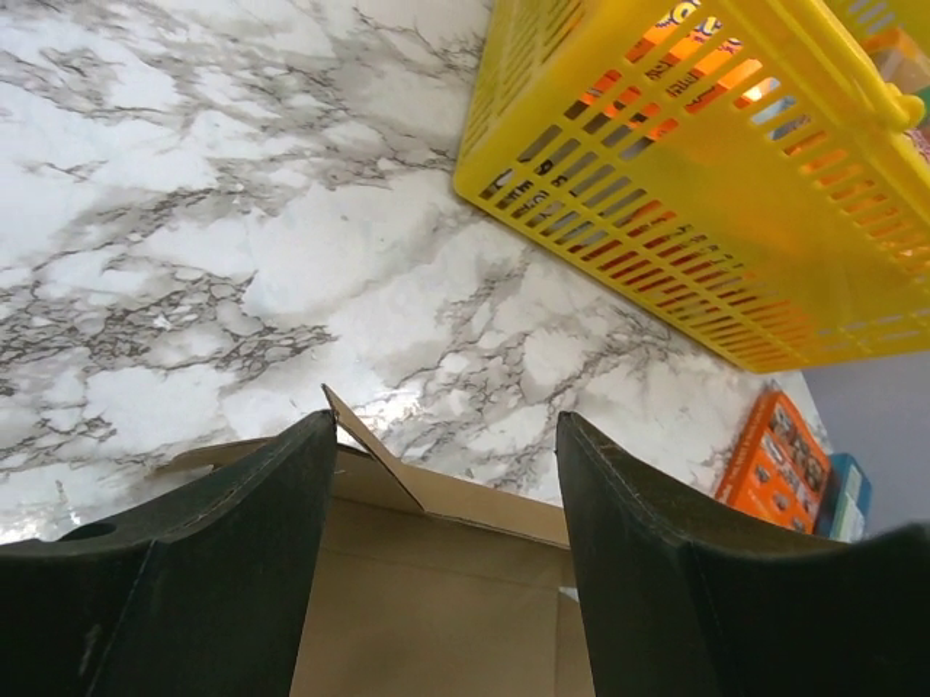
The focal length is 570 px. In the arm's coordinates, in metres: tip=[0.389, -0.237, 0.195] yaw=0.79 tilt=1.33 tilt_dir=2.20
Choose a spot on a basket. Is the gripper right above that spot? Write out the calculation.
Basket: pixel (760, 224)
Spot straight below the gripper: (260, 509)
Gap right in the image: about 0.252 m
Gap up in the image: about 0.182 m
Image right, in the arm's axes = (cos(yaw), sin(yaw)) = (cos(0.79), sin(0.79)) = (0.704, 0.710)
Image up, in the arm's axes = (-sin(yaw), cos(yaw)) = (-0.710, 0.704)
Move = gap right * image right + gap up * image up = 0.252 * (0.704, 0.710) + 0.182 * (-0.710, 0.704) = (0.048, 0.307) m
Target = tip + move = (0.389, -0.237) + (0.048, 0.307) = (0.437, 0.070) m
Length of the move = sqrt(0.048^2 + 0.307^2) = 0.311 m
Lined up (within 0.02 m)? 0.311 >= 0.02, so no
